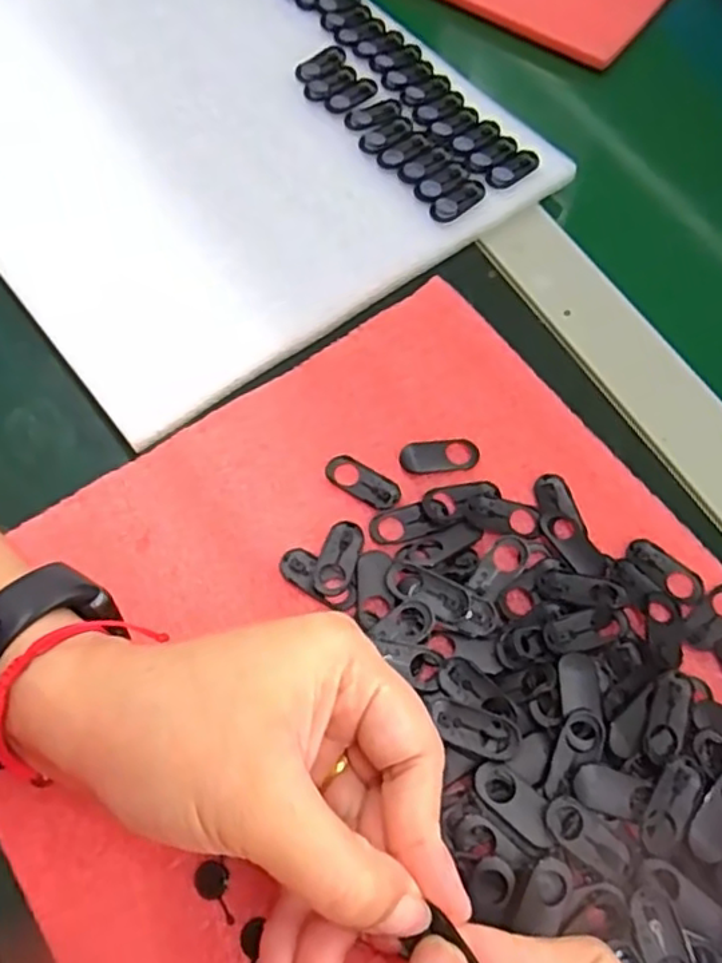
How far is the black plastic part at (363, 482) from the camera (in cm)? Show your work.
Endpoints: (328, 462), (397, 504)
True span: about 3.2 cm
Span in pixels = sqrt((397 - 328)^2 + (504 - 462)^2) = 81 px
Focal length: about 760 px
Distance = focal length * true span / span in pixels = 760 * 3.2 / 81 = 30.0 cm
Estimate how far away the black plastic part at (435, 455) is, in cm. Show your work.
Endpoints: (399, 460), (479, 454)
True span: about 3.3 cm
Span in pixels = sqrt((479 - 399)^2 + (460 - 454)^2) = 80 px
Distance = focal length * true span / span in pixels = 760 * 3.3 / 80 = 31.4 cm
